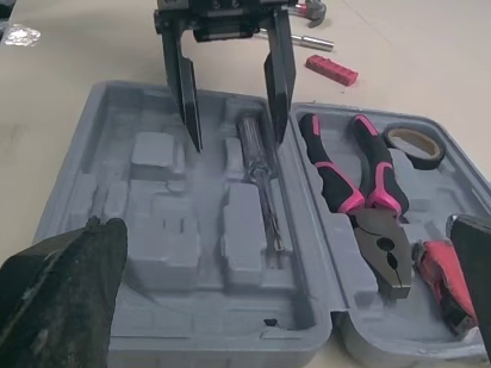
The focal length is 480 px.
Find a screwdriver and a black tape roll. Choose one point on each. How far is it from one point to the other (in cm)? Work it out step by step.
Screwdriver: at (254, 155), depth ≈ 28.6 cm
Black tape roll: at (399, 137), depth ≈ 34.8 cm
Difference across the image ≈ 10.7 cm
Depth difference = 34.8 − 28.6 = 6.2 cm
Distance = √(difference across the image² + depth difference²) = √(10.7² + 6.2²) = 12.4 cm
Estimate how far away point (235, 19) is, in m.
0.264
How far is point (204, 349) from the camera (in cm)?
17.3
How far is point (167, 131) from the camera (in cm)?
29.5
